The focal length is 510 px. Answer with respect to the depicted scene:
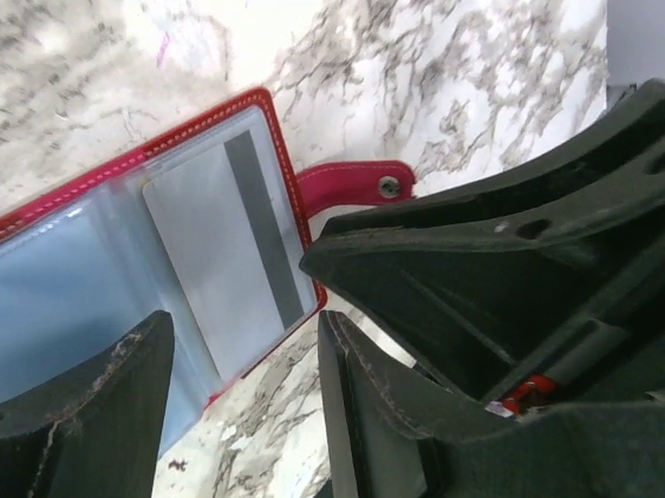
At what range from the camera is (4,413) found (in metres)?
0.069

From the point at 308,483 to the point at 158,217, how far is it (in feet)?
0.568

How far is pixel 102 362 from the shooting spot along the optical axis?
0.096 m

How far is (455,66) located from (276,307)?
18.4 cm

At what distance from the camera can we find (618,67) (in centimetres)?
55.4

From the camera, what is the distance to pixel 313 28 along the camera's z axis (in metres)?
0.213

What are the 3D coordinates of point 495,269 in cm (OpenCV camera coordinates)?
(4.9, 0.6, 16.2)

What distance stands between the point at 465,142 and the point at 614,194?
0.198m

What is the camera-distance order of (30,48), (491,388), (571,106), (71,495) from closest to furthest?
(71,495)
(30,48)
(491,388)
(571,106)

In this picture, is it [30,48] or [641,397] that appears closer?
[30,48]

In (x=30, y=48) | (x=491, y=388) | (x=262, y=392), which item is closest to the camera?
(x=30, y=48)

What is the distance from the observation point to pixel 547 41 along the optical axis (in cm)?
40.0

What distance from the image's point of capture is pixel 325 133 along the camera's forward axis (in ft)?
0.752

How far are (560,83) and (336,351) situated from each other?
0.400 meters

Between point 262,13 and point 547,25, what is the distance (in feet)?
0.928

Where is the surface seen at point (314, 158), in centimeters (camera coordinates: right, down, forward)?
(-0.9, -4.0, 22.6)

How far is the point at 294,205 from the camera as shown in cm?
21.4

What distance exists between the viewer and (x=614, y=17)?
20.69 inches

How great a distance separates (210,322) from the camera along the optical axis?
0.188 meters

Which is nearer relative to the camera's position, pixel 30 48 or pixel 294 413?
pixel 30 48

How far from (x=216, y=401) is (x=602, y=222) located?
6.00 inches

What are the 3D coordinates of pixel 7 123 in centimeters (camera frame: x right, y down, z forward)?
(-8.8, -3.4, 13.0)
